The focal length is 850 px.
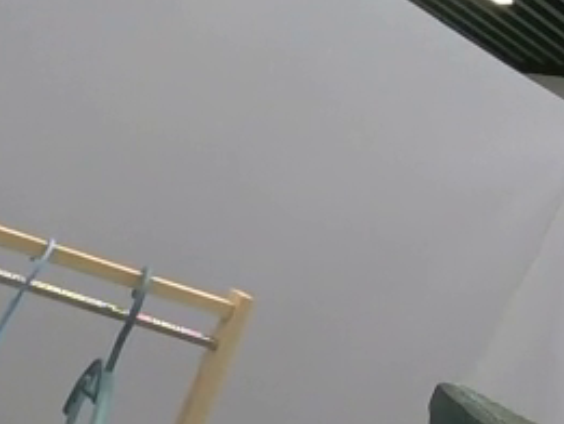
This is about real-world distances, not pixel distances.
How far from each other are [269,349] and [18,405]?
31.9cm

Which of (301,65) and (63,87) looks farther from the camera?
(301,65)

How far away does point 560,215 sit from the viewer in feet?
4.03

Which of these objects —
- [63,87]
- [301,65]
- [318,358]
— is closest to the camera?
[63,87]

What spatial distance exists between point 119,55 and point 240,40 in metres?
0.14

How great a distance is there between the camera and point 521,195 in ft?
3.99

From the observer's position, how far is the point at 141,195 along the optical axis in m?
0.93

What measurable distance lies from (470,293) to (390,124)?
0.28 m

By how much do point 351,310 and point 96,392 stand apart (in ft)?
1.78

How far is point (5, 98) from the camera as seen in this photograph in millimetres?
836

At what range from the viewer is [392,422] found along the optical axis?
1185mm

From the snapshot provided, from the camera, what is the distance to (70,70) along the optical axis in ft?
2.83

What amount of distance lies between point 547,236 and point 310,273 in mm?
375

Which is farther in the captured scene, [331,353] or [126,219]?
[331,353]

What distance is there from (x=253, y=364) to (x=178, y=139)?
30.1cm

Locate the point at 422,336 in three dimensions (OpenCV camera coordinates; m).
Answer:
(0.190, 0.172, 1.180)

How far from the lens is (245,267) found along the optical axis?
40.05 inches

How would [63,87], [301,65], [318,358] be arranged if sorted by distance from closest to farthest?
1. [63,87]
2. [301,65]
3. [318,358]

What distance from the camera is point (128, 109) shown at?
35.59 inches

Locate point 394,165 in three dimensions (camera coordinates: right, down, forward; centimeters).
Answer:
(13.8, -5.6, 109.7)

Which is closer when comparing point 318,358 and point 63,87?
point 63,87

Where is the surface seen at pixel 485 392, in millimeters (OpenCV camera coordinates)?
(283, 255, 1207)

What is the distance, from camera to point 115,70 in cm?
88.9
